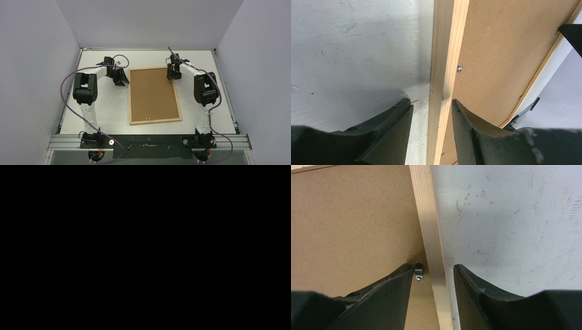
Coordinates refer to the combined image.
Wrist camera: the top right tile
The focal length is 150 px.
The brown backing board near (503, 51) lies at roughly 21.3 centimeters from the camera.
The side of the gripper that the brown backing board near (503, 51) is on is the right.
